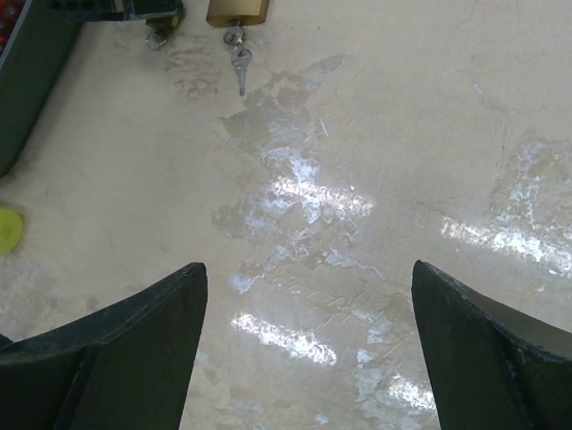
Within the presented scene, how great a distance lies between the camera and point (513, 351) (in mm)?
71

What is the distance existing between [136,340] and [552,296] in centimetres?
24.2

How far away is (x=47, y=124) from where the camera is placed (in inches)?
18.56

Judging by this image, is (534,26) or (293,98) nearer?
(534,26)

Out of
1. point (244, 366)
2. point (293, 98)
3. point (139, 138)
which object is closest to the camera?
point (244, 366)

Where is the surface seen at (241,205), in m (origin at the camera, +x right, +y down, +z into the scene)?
(-0.036, -0.008, 0.341)

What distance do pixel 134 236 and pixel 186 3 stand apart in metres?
0.234

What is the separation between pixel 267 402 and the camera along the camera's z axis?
30.1 cm

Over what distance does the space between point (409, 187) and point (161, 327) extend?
220 mm

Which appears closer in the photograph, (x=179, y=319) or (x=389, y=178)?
(x=179, y=319)

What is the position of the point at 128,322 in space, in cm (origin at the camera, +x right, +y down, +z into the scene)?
(-3.5, 2.4, 9.1)

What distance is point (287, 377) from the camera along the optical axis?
298 mm

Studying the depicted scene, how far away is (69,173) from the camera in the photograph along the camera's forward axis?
440mm

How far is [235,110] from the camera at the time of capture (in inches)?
14.24

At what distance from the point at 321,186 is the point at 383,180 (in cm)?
4.8

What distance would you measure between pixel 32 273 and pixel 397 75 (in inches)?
16.06

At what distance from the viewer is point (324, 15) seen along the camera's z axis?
1.115 ft

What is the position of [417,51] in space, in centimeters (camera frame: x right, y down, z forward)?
(9.8, -12.2, 29.9)

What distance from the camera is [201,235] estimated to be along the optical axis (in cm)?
35.3

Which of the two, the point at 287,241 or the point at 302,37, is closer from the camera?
the point at 287,241

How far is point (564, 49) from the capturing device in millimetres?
255

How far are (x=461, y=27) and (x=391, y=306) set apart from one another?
0.206m

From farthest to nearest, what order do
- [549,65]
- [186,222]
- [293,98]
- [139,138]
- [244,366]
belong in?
[139,138] → [186,222] → [293,98] → [244,366] → [549,65]
